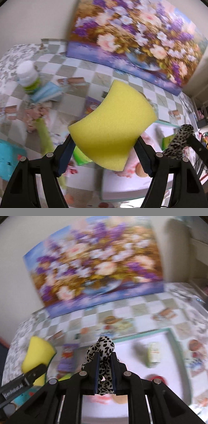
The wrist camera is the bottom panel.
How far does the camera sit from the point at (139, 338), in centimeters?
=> 27.2 centimeters
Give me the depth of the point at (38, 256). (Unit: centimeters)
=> 30.3 centimeters
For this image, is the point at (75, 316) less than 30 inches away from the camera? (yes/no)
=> Yes
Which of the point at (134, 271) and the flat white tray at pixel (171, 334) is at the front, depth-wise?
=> The flat white tray at pixel (171, 334)
